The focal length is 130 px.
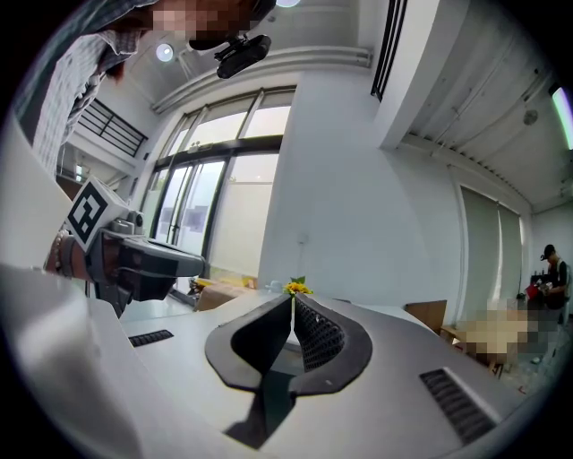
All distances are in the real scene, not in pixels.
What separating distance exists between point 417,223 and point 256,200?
1.90 meters

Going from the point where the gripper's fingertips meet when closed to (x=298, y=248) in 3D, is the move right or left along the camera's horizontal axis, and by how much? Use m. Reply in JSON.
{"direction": "right", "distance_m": 0.071}

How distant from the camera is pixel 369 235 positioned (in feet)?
3.71

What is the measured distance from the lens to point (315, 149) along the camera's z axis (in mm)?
1394

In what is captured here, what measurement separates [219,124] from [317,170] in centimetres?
261.5

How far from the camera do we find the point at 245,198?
1830 millimetres

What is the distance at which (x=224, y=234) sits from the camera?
179.0 cm

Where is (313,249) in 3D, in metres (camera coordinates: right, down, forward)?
(0.200, 0.205, 1.199)

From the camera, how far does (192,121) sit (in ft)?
8.96

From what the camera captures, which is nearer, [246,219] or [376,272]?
[376,272]

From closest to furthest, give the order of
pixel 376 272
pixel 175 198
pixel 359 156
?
pixel 376 272, pixel 359 156, pixel 175 198

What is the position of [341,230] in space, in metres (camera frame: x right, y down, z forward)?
(0.452, 0.036, 1.185)

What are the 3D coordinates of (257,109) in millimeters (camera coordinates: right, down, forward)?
(-681, -2332, 2166)

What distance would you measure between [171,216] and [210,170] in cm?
113.7

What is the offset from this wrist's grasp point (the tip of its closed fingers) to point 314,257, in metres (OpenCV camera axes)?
(0.214, 0.223, 1.077)

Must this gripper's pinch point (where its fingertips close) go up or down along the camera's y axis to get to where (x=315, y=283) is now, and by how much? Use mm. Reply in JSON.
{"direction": "down", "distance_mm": 450}

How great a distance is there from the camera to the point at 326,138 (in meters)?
1.40

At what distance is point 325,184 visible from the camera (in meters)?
1.29

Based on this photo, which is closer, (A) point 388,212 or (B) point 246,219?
(A) point 388,212

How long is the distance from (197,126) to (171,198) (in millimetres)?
2048

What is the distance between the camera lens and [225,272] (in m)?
1.69

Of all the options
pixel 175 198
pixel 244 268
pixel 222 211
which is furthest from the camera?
pixel 175 198

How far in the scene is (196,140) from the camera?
2349 mm

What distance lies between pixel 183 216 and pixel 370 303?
290.1 centimetres

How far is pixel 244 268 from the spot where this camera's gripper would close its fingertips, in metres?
1.71

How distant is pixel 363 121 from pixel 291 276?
80.59 inches
